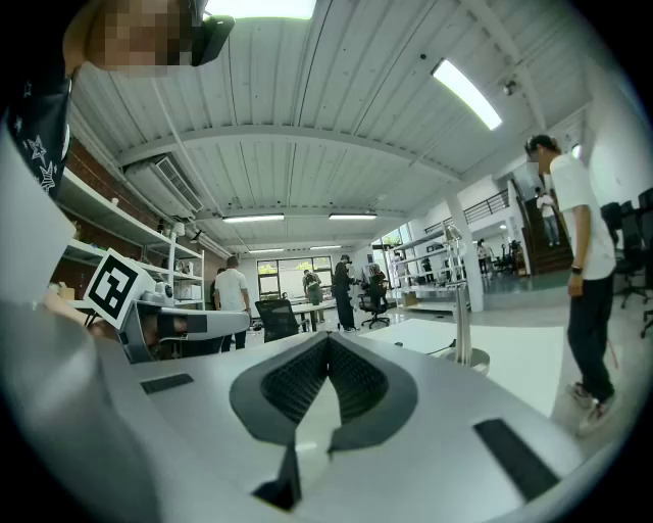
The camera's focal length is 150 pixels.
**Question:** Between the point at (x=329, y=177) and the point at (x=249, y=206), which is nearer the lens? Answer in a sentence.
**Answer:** The closer one is the point at (x=329, y=177).

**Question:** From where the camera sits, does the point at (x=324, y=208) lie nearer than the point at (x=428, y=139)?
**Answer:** no

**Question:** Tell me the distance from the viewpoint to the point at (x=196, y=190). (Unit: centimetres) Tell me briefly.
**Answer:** Somewhere near 213 centimetres.

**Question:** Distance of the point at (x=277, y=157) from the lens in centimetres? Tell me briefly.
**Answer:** Roughly 191 centimetres from the viewpoint.

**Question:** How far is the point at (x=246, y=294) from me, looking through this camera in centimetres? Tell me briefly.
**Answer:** 202 centimetres or so.

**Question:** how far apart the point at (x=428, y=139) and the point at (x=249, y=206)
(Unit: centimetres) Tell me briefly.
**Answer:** 348 centimetres or so.

